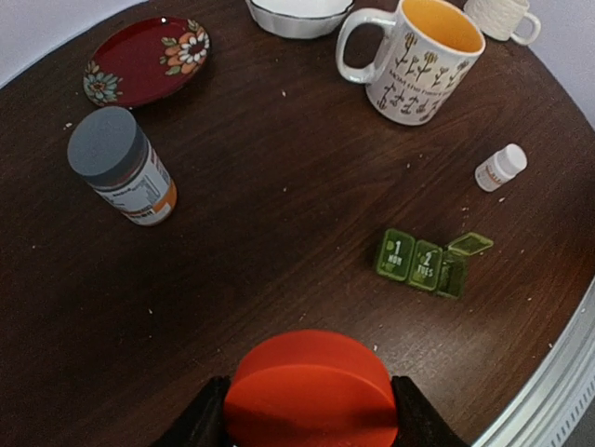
Which side of the white bowl at <290, 27> are the gripper jaws on in the image, right or left?
(A) left
(B) right
=> B
which one's farther from the fingertips, the orange cap at <309, 388> or the patterned mug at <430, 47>?
(A) the orange cap
(B) the patterned mug
=> B
In this wrist-camera image, is the orange cap at <309, 388> farther from the camera than the white bowl at <290, 27> or closer to it?
(A) closer
(B) farther
=> A
Within the camera frame, is the orange cap at <309, 388> situated up or down from the white bowl at <290, 27>?
(A) up
(B) down
=> B
